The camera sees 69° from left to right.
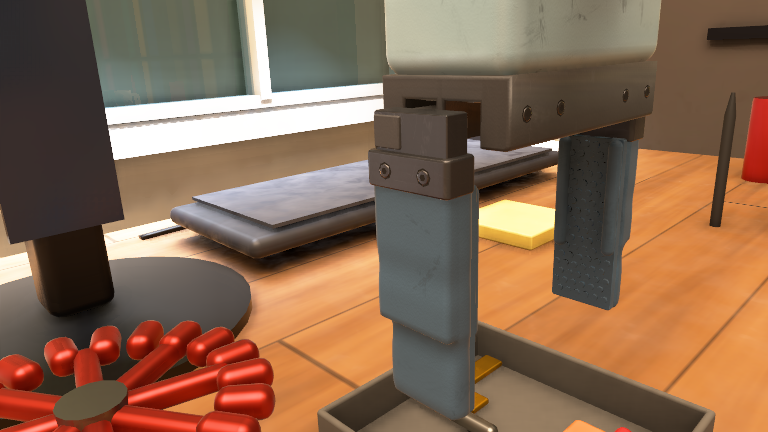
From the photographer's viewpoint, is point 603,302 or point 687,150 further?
point 687,150

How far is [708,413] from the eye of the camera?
0.915 feet

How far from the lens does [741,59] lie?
1.211 meters

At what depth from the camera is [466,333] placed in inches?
6.53

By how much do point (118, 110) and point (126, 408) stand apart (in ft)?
3.692

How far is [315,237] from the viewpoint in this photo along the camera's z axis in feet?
1.931

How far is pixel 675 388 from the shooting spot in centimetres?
35.4

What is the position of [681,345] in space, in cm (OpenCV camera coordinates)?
(21.7, 9.4, 40.4)

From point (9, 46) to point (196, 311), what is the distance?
23.2cm

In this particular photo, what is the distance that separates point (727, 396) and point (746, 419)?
2.2 centimetres

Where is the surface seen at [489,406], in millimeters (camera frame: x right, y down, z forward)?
(63, 114, 331)

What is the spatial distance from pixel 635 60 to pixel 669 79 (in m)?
1.306

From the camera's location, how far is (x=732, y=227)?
0.651 meters

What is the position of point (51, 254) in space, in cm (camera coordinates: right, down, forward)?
(-25.1, 2.9, 42.0)

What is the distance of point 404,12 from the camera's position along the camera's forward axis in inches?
6.38

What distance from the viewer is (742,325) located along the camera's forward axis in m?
0.429

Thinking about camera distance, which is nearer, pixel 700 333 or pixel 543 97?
pixel 543 97

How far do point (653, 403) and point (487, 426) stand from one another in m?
0.091

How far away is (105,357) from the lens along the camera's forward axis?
0.655ft

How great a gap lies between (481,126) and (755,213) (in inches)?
27.68

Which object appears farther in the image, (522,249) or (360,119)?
(360,119)

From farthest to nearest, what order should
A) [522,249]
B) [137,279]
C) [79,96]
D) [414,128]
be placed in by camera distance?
[522,249], [137,279], [79,96], [414,128]

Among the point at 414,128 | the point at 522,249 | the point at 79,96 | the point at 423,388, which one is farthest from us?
the point at 522,249
